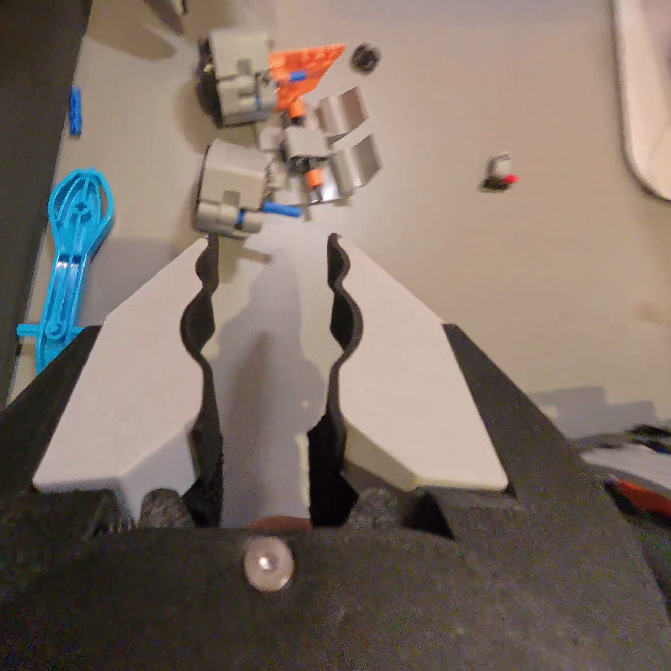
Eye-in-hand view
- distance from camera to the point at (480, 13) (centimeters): 26.7
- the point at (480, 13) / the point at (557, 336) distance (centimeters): 21.6
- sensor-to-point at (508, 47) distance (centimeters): 27.2
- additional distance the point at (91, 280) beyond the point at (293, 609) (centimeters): 11.4
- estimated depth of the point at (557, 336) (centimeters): 25.0
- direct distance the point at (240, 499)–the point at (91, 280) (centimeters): 11.3
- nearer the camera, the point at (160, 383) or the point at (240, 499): point at (160, 383)
